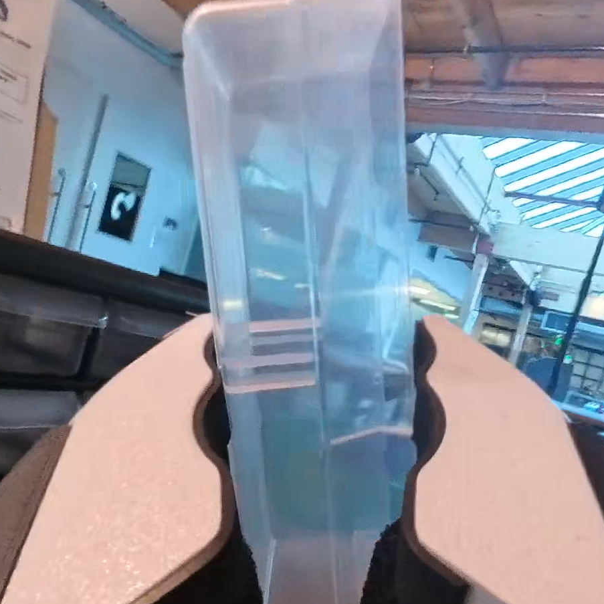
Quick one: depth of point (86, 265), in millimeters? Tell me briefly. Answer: Point (86, 265) lies at roughly 238 millimeters from the camera.
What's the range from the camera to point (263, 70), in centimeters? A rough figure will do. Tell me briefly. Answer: The range from the camera to point (263, 70) is 10 centimeters.
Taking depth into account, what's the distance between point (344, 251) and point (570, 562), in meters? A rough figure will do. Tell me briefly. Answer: The Euclidean distance from point (344, 251) to point (570, 562) measures 0.06 meters.
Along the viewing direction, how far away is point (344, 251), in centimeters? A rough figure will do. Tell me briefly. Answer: The distance from the camera to point (344, 251) is 10 centimeters.
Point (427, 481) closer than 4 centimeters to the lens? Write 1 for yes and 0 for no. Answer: 0
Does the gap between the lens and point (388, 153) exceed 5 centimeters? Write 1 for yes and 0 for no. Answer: 1
